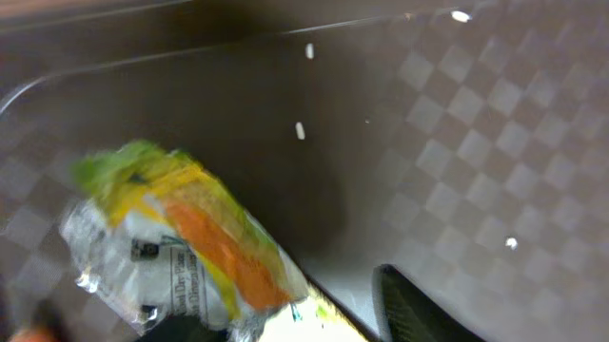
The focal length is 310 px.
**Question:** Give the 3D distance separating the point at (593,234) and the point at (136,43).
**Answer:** 0.198 m

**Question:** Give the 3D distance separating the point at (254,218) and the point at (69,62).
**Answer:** 0.086 m

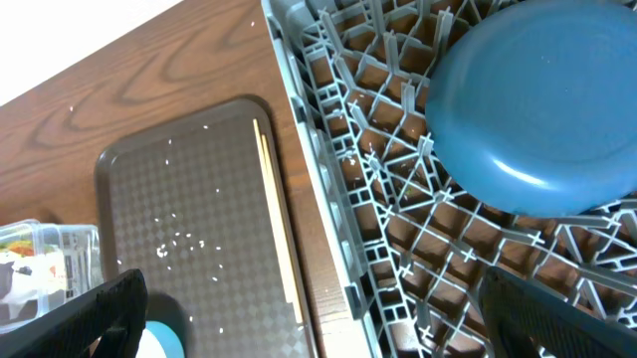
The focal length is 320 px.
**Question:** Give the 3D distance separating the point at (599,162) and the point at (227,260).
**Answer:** 0.400 m

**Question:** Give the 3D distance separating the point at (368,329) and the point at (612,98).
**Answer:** 0.267 m

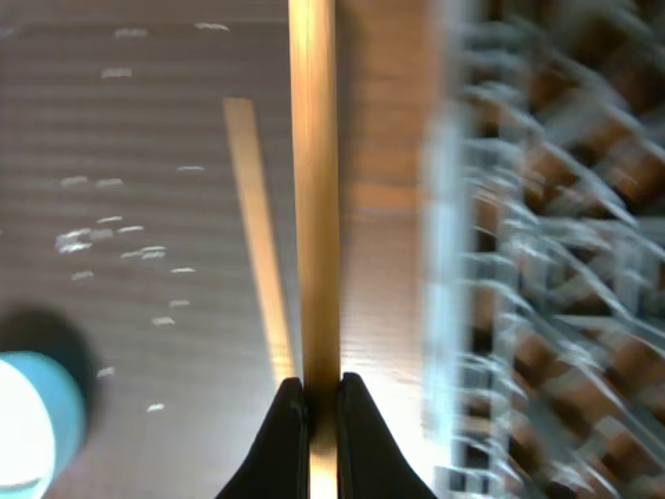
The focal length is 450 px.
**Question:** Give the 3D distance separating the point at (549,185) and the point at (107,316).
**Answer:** 0.319 m

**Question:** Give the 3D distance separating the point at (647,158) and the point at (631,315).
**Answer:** 0.089 m

